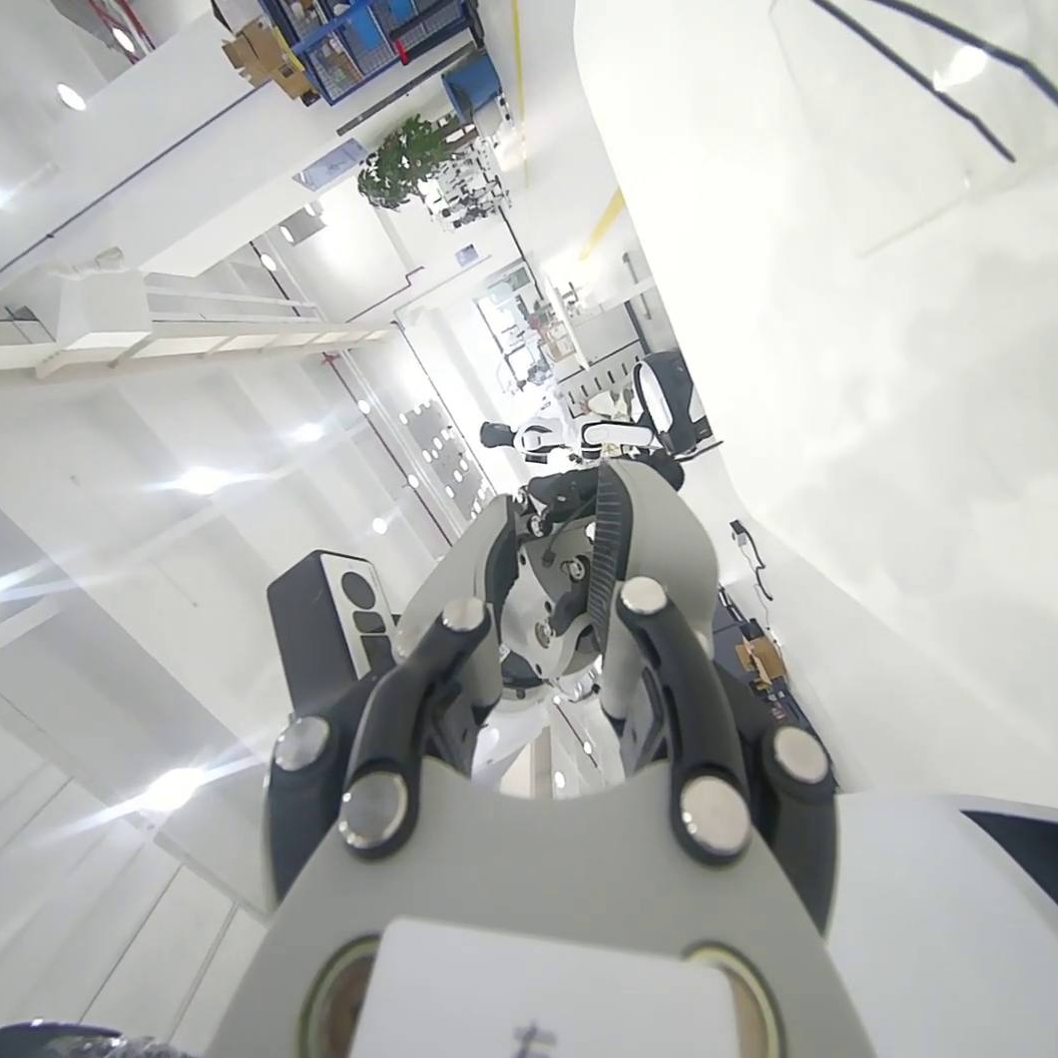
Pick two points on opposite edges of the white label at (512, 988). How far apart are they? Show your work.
Real span ≈ 3.6 cm
Edge pixels: (369, 988), (729, 988)
Span in the image = 729 - 369 = 360 px
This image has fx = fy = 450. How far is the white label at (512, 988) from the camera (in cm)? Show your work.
Distance = focal length × real span / span in the image = 450 × 3.6 / 360 = 4.5 cm
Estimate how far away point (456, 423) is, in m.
7.576
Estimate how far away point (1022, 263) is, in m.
0.154
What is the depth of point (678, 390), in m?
2.886
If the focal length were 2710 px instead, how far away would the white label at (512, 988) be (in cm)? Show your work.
Distance = focal length × real span / span in the image = 2710 × 3.6 / 360 = 27.1 cm
